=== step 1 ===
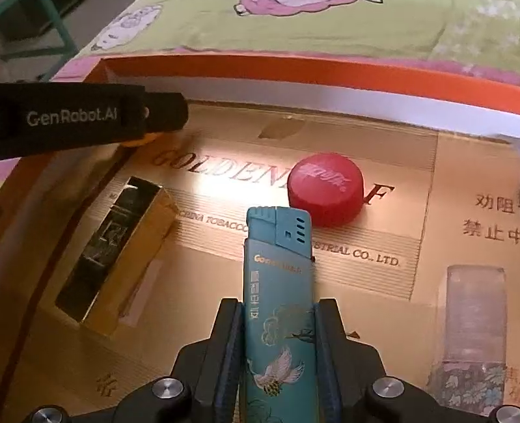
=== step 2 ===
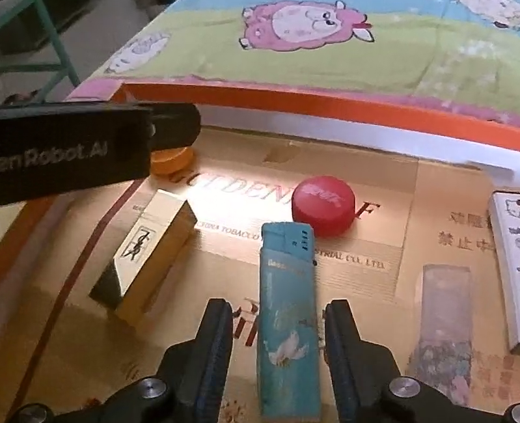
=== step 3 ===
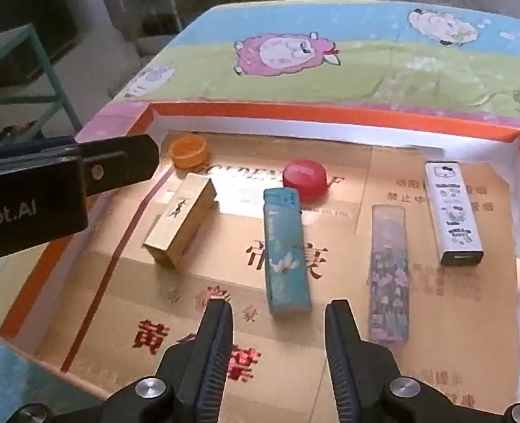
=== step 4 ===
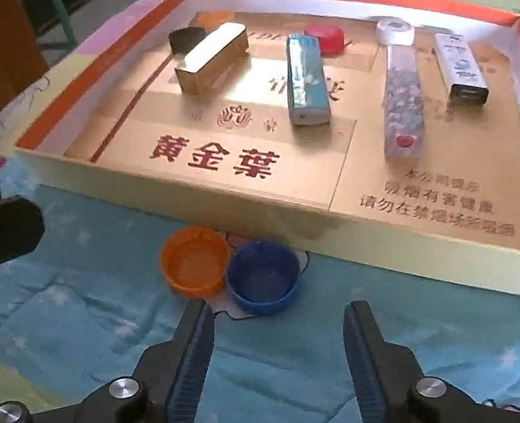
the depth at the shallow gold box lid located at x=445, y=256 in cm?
14.3

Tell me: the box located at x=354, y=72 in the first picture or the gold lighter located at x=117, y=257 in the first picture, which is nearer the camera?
gold lighter

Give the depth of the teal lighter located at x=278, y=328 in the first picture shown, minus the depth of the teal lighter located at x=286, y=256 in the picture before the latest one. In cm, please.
-10.7

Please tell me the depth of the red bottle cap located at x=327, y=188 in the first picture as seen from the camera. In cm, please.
14.8

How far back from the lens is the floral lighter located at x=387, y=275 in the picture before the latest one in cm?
19.6

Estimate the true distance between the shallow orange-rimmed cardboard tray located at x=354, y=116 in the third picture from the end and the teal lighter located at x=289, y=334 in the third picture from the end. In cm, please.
11.7

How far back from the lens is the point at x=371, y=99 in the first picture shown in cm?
17.1

